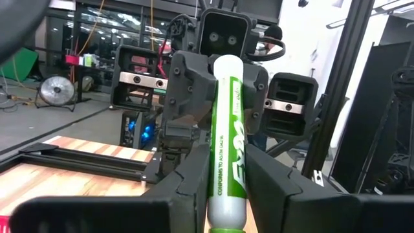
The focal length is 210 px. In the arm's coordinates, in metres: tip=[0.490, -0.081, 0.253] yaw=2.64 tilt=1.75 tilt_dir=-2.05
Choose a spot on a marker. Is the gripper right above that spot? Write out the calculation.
Marker: at (226, 129)
Where the gripper would land: (227, 155)
Offset right in the picture ≈ -0.003 m
Offset up in the picture ≈ -0.006 m (measured in the arm's xy plane; from this camera angle, the point appears above the landing spot)
Picture right, in the arm's axes = (cos(yaw), sin(yaw)) = (cos(2.64), sin(2.64)) = (-0.877, 0.481)
Picture up, in the arm's axes = (-sin(yaw), cos(yaw)) = (-0.481, -0.877)
Move = offset right * picture right + offset up * picture up = -0.003 * (-0.877, 0.481) + (-0.006) * (-0.481, -0.877) = (0.006, 0.004) m
New position = tip + move = (0.490, -0.081) + (0.006, 0.004) = (0.496, -0.077) m
Length of the move = sqrt(0.006^2 + 0.004^2) = 0.007 m
Lined up (within 0.02 m)? 0.007 < 0.02, so yes
